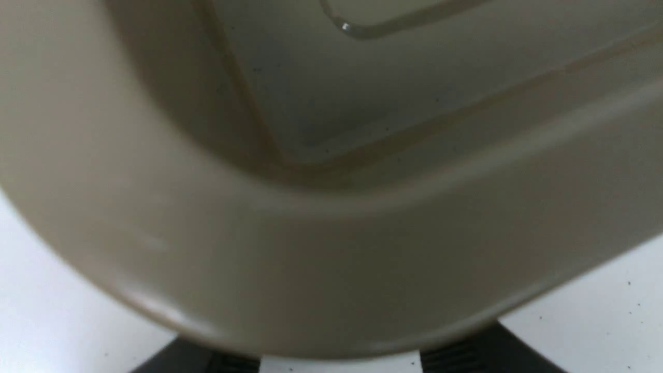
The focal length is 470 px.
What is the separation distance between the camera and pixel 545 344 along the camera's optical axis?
139mm

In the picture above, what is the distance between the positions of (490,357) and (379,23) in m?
0.106

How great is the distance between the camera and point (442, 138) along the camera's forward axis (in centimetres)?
14.4

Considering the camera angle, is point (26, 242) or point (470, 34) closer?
point (26, 242)

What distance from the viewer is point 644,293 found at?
0.482 feet

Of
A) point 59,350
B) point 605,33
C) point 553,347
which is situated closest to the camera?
point 59,350

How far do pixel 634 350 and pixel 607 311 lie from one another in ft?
0.048

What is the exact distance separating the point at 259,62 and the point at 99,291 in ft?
0.251

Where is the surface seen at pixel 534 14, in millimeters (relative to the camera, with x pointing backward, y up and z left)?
(-157, 59, -67)

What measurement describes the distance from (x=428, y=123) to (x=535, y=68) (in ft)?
0.140

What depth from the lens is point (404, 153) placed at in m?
0.141

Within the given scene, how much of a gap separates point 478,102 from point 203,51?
85 mm

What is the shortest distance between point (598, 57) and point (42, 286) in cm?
18.3

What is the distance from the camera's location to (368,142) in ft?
0.457

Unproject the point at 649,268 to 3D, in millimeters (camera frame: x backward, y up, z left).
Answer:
(-149, -24, -100)

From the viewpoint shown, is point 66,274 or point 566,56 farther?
point 566,56

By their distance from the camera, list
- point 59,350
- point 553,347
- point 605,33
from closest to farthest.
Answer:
1. point 59,350
2. point 553,347
3. point 605,33

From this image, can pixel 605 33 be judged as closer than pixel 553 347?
No

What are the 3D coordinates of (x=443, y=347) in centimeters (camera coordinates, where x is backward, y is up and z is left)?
(-10.0, -3.3, -2.3)

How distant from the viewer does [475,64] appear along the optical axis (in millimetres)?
150

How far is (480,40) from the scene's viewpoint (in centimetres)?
15.2

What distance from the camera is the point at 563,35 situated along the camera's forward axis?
0.518ft

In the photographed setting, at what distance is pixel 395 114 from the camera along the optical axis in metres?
0.142
